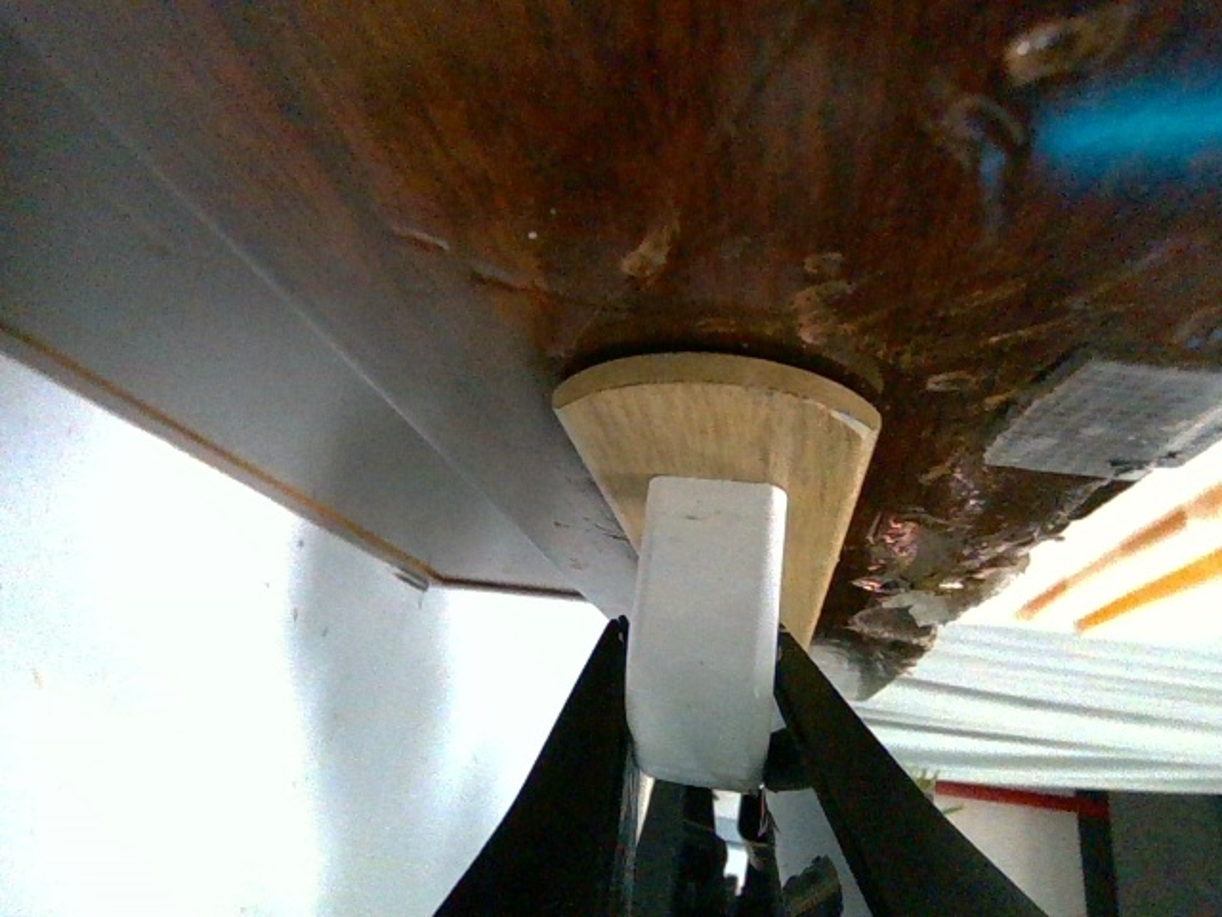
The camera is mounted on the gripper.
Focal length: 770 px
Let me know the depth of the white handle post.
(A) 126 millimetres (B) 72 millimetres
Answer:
(B) 72 millimetres
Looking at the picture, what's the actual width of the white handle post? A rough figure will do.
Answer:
14 millimetres
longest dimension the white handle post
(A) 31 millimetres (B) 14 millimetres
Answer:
(A) 31 millimetres
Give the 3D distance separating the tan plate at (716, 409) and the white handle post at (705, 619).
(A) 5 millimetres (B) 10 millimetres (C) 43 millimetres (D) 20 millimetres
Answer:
(D) 20 millimetres
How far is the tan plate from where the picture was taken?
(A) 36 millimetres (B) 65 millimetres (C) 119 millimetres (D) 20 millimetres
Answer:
(B) 65 millimetres
